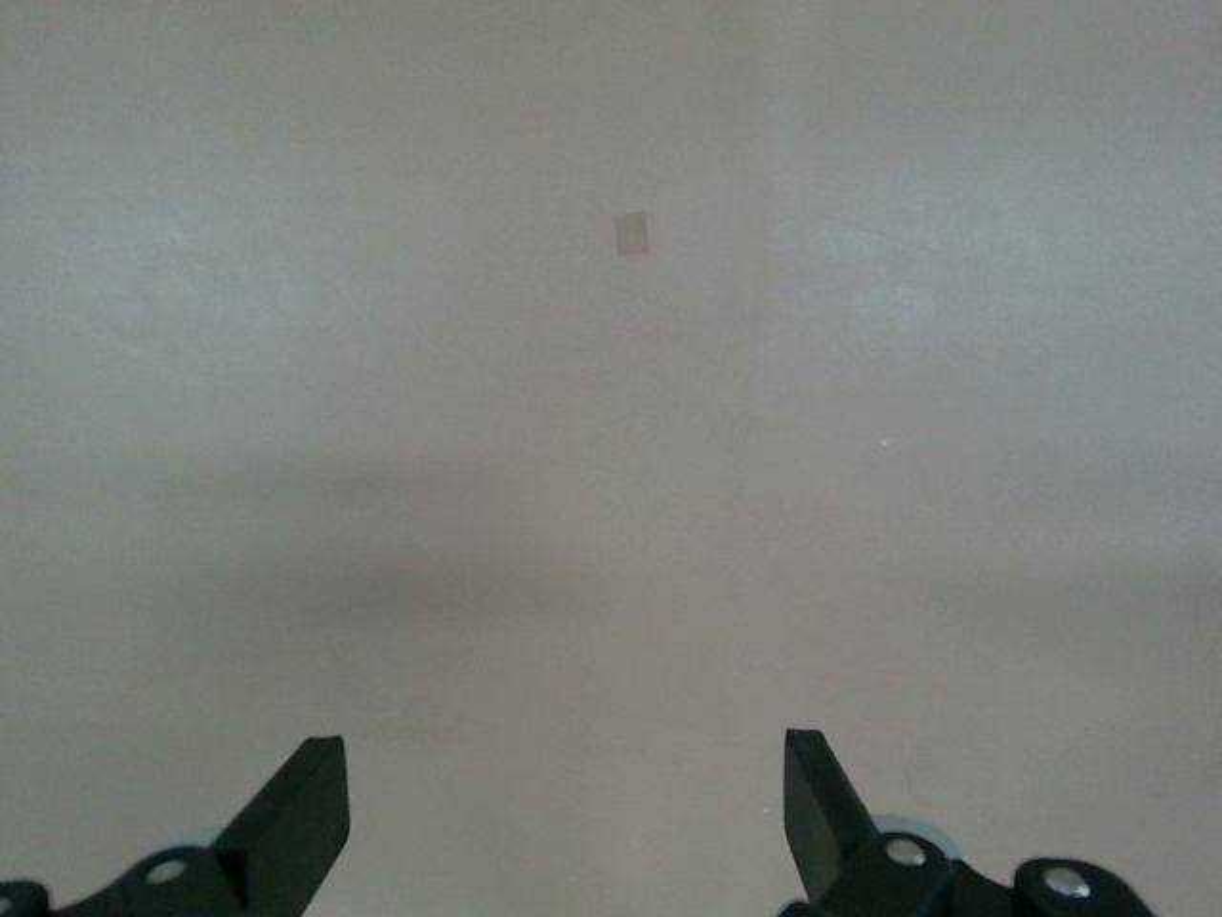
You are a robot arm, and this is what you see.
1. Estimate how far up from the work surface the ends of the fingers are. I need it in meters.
0.409
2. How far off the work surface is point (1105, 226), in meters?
0.000
